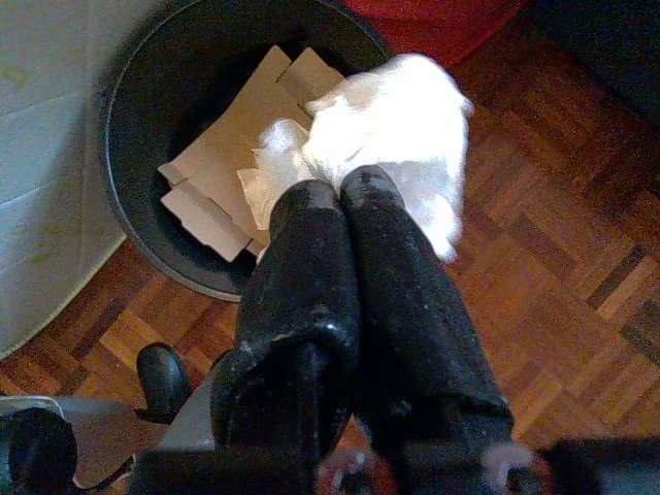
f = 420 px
Need depth of the point at (416, 163) from the camera. Answer in centimeters.
Roughly 11.2 cm from the viewpoint.
What's the camera's distance to the point at (645, 292) in centimeters?
Somewhere near 66.7 cm.
what is distance of the point at (527, 268) to the camera
Answer in centimeters.
Estimated at 66.8 cm.
If I'm looking through this camera, how far away is the point at (228, 237) in centimeters?
Its depth is about 48.5 cm.
